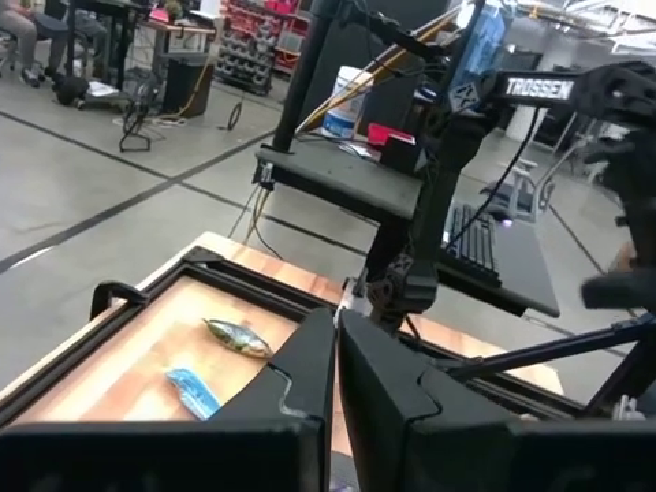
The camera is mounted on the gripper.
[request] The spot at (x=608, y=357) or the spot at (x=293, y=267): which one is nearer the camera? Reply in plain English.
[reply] The spot at (x=608, y=357) and the spot at (x=293, y=267) differ in depth, and the closer of them is the spot at (x=293, y=267).
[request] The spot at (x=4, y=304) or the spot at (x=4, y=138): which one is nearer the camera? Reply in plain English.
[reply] The spot at (x=4, y=304) and the spot at (x=4, y=138) differ in depth, and the closer of them is the spot at (x=4, y=304).
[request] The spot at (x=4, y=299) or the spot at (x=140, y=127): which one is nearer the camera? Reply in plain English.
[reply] The spot at (x=4, y=299) and the spot at (x=140, y=127) differ in depth, and the closer of them is the spot at (x=4, y=299).
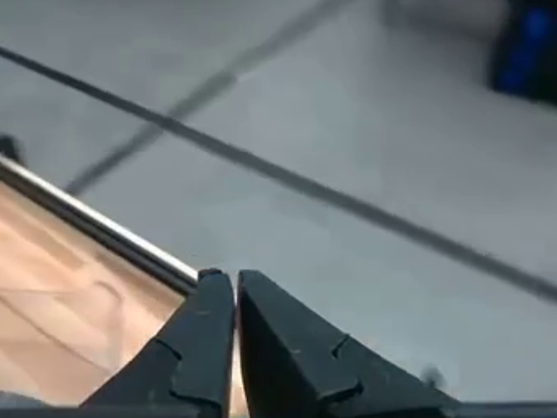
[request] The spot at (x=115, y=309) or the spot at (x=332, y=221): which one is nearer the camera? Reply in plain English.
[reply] The spot at (x=115, y=309) and the spot at (x=332, y=221) differ in depth, and the closer of them is the spot at (x=115, y=309).
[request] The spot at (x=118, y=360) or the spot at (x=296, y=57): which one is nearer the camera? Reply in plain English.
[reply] The spot at (x=118, y=360) and the spot at (x=296, y=57) differ in depth, and the closer of them is the spot at (x=118, y=360).
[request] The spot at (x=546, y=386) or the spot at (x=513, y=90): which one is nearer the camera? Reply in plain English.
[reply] The spot at (x=546, y=386) and the spot at (x=513, y=90) differ in depth, and the closer of them is the spot at (x=546, y=386).
